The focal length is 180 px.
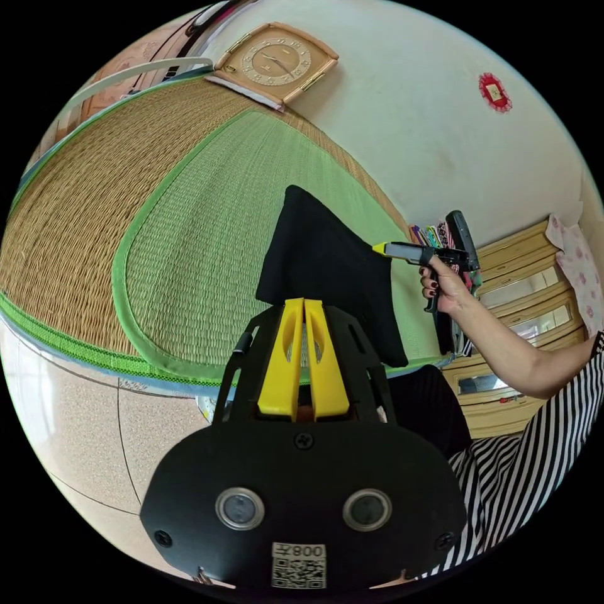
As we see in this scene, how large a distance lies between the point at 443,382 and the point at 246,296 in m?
0.761

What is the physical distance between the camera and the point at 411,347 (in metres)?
0.511

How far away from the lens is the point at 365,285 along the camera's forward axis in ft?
1.258

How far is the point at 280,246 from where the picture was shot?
24.6 centimetres

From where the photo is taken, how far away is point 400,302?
537 millimetres

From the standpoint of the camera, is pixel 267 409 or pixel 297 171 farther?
pixel 297 171

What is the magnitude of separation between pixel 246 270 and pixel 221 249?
0.043 meters

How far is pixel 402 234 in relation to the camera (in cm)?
89.9

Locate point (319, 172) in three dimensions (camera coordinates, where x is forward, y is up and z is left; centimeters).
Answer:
(44.3, 41.2, -4.1)

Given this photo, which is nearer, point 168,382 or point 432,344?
point 168,382

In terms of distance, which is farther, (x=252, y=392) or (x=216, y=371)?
(x=216, y=371)

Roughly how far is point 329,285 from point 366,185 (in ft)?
2.426

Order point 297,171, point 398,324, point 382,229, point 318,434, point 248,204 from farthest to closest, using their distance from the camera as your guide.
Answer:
point 382,229
point 398,324
point 297,171
point 248,204
point 318,434

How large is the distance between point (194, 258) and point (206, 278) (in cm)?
3.0

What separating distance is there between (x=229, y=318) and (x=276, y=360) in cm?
13.3

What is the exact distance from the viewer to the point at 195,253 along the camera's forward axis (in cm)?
18.1

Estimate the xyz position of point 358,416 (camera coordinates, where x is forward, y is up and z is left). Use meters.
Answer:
(0.058, -0.041, -0.020)

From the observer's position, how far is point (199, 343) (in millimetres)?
160

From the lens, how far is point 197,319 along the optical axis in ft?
0.544

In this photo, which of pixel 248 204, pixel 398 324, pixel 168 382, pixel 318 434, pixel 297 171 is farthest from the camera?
pixel 398 324

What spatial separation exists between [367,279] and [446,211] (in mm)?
1338

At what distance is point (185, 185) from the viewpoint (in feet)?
0.602

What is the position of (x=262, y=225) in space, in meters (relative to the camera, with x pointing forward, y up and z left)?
(0.258, 0.131, 0.069)
